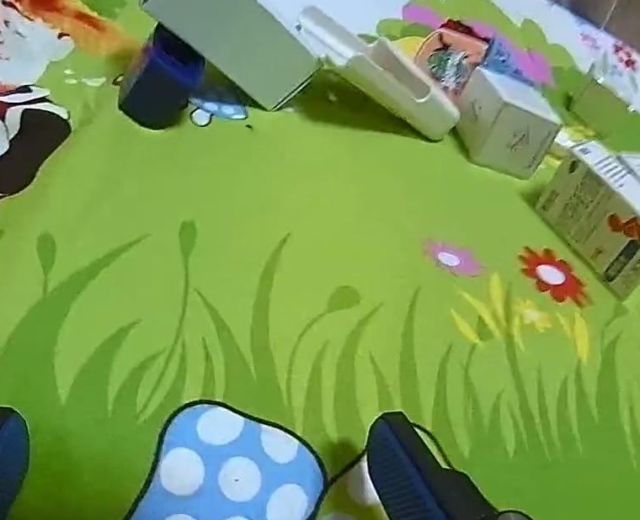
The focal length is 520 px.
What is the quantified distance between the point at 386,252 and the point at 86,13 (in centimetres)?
21.1

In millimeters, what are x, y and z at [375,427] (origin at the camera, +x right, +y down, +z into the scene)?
(14, 38, 115)

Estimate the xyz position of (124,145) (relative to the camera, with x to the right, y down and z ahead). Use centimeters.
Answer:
(-7.6, -4.6, 19.1)

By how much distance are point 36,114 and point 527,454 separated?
0.225 m

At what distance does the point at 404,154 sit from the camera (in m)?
0.250

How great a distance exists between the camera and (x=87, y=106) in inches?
7.97

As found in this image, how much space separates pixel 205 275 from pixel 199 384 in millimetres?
39

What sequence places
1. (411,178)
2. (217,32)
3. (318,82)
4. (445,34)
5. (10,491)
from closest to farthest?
(10,491) < (217,32) < (411,178) < (318,82) < (445,34)

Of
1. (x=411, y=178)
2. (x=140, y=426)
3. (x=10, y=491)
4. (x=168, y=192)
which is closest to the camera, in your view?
(x=10, y=491)

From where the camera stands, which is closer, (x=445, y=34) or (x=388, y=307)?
(x=388, y=307)

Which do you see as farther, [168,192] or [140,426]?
[168,192]

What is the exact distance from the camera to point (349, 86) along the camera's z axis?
0.283m

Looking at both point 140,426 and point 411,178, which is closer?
point 140,426

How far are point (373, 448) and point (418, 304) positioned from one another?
2.91 inches

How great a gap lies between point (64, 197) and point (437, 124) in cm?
18.4

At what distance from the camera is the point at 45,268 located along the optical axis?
14.0cm

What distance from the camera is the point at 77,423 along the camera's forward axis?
11.4 cm

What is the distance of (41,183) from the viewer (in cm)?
16.1

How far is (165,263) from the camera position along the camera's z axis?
0.158 meters

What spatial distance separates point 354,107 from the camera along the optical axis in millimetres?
267

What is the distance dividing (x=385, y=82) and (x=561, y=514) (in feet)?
0.619

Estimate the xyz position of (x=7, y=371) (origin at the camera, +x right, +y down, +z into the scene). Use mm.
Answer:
(-80, 29, 115)

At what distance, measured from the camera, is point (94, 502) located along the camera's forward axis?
0.102 meters
